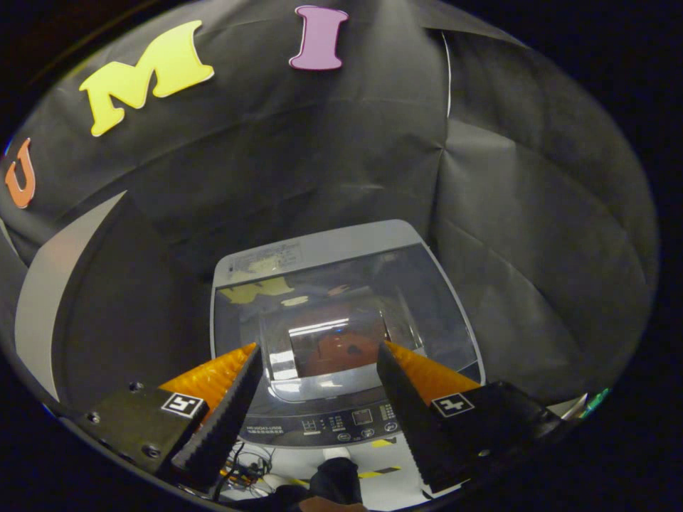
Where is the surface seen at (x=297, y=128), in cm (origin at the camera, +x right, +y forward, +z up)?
(-10.6, 49.0, 37.5)

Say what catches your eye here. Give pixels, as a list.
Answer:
- reddish-orange mass (338, 344)
- control panel (346, 419)
- light floor (381, 473)
- washing machine (331, 313)

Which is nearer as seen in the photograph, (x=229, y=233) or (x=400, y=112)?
(x=400, y=112)

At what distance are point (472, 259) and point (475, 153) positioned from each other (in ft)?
1.163

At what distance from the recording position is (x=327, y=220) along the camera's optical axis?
2.510 ft

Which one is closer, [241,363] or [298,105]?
[241,363]

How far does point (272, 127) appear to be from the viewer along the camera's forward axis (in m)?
0.462

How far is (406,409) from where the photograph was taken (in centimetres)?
8.3

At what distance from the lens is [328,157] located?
0.589 meters

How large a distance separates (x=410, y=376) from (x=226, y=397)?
0.307 ft

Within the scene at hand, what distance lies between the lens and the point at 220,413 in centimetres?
6.2

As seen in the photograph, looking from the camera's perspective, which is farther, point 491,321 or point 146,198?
point 491,321

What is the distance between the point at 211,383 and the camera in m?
0.084

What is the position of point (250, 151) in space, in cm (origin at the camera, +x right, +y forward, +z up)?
(-22.5, 49.4, 30.8)

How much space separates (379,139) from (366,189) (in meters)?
0.191

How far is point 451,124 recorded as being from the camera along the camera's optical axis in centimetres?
49.6

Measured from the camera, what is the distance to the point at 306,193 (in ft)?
2.230

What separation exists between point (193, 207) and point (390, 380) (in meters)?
0.666
